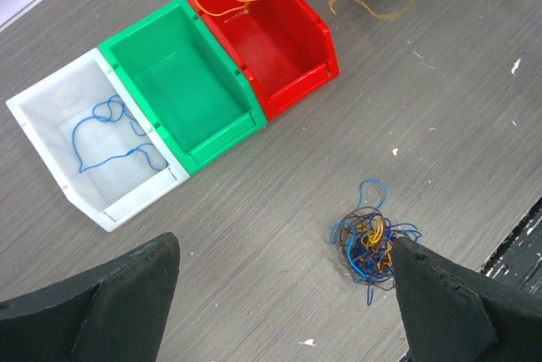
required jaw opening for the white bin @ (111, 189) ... 11.9 cm
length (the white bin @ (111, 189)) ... 18.5 cm
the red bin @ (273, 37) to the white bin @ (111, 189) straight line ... 31.0 cm
